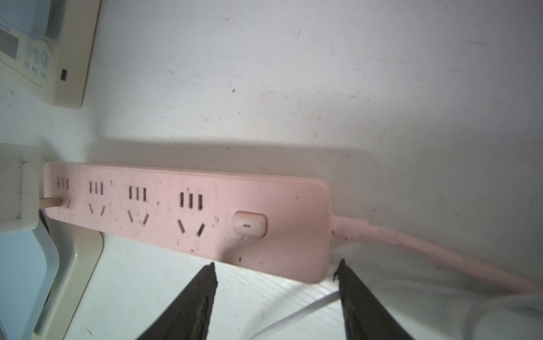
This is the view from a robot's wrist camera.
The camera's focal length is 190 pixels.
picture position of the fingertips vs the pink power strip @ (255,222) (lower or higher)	lower
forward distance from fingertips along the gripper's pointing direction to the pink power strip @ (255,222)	1 cm
